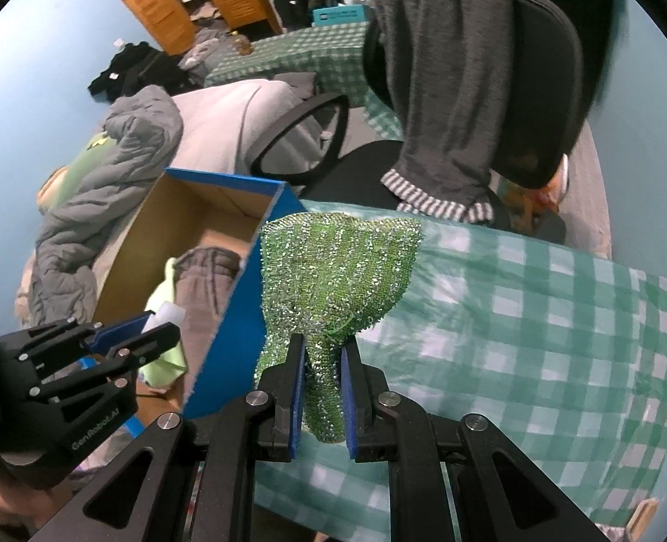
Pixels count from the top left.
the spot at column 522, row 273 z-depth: 268 mm
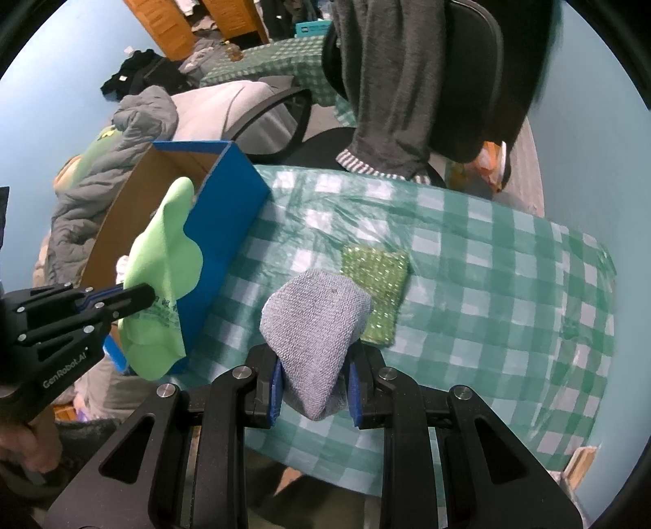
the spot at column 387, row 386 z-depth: 71 mm
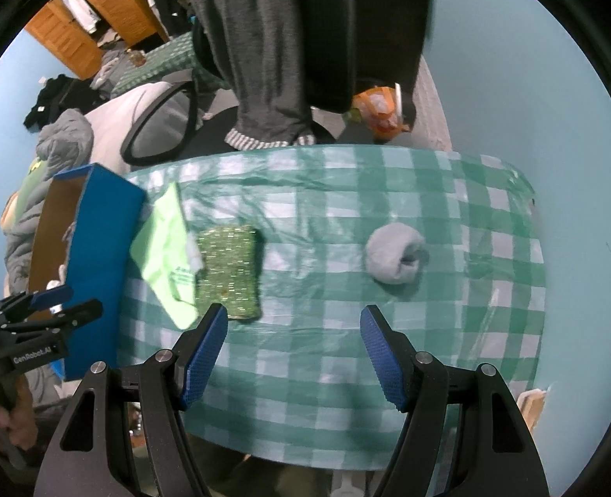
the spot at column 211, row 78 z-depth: 1167 mm
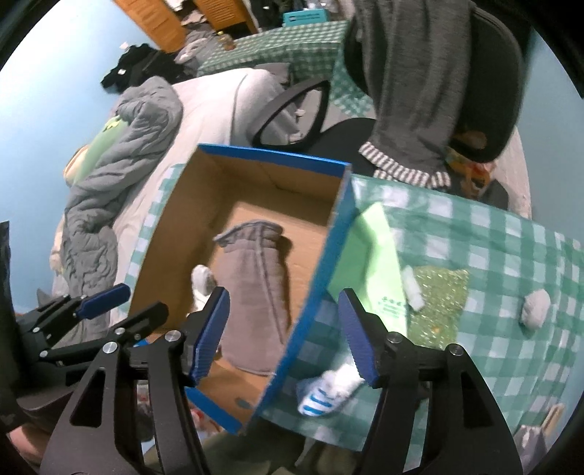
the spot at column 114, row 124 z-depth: 1002 mm
